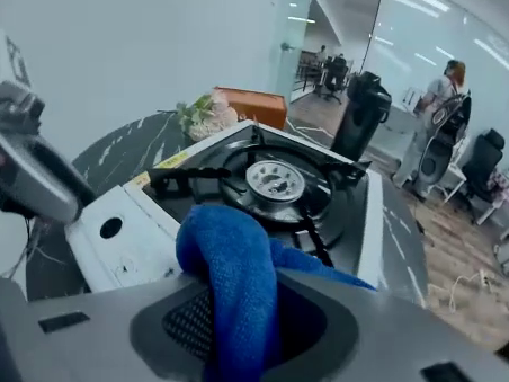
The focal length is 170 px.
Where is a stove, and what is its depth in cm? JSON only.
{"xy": [313, 198], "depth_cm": 17.9}
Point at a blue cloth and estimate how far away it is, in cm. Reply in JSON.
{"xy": [223, 245], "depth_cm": 8.5}
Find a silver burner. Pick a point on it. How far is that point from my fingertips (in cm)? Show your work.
Where the fingertips would meet: at (239, 264), depth ≈ 10.7 cm
Silver burner: at (278, 183), depth ≈ 18.9 cm
Ahead = object depth - fingertip depth = 18.9 - 10.7 = 8.2 cm
Right of the fingertips ≈ 3.9 cm
Down from the fingertips ≈ -5.4 cm
Distance = sqrt(ahead^2 + right^2 + down^2) = sqrt(8.2^2 + 3.9^2 + (-5.4)^2) = 10.6 cm
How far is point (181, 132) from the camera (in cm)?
43.5
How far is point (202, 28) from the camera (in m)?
0.807
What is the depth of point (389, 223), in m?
0.268
